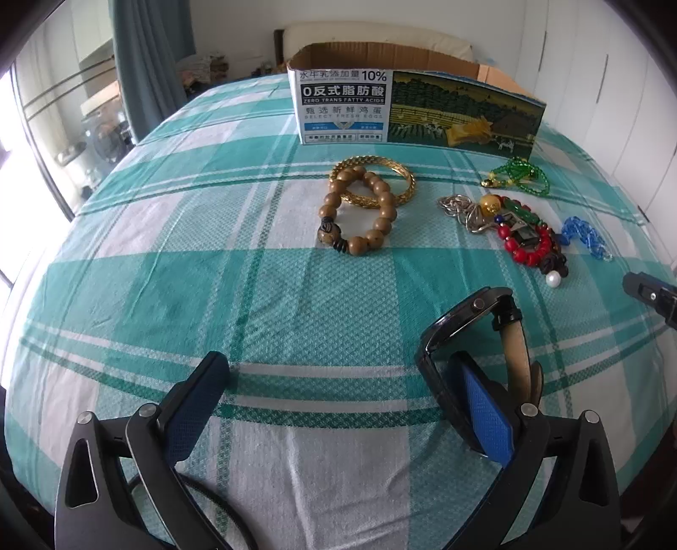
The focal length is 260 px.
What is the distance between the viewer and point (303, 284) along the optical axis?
0.451 ft

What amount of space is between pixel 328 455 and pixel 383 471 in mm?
23

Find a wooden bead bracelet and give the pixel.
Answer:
(360, 212)

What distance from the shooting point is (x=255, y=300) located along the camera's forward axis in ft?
0.433

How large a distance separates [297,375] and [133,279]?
134 millimetres

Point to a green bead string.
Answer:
(521,174)

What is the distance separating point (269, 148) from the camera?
235 millimetres

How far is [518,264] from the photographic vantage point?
5.62 inches

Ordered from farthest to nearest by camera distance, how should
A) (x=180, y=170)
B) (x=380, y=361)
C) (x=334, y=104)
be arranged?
(x=180, y=170)
(x=334, y=104)
(x=380, y=361)

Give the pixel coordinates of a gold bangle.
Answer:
[398, 178]

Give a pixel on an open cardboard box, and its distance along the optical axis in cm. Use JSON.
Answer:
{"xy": [415, 106], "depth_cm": 19.7}

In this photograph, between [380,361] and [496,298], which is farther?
[380,361]

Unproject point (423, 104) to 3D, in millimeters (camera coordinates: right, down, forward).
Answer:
(82, -164, 194)

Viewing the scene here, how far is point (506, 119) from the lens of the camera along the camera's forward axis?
0.628ft

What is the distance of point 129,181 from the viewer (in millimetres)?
228

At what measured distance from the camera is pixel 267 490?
0.256 ft

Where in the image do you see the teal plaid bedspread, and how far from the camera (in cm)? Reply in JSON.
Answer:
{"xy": [212, 254], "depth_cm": 15.2}

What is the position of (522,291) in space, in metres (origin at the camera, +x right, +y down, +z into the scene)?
(0.115, 0.007, 0.131)

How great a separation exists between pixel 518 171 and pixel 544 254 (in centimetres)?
12.3

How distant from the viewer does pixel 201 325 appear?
0.123m

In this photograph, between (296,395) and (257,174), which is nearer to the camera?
(296,395)

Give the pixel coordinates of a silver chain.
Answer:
(461, 212)

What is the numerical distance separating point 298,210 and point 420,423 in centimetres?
14.7
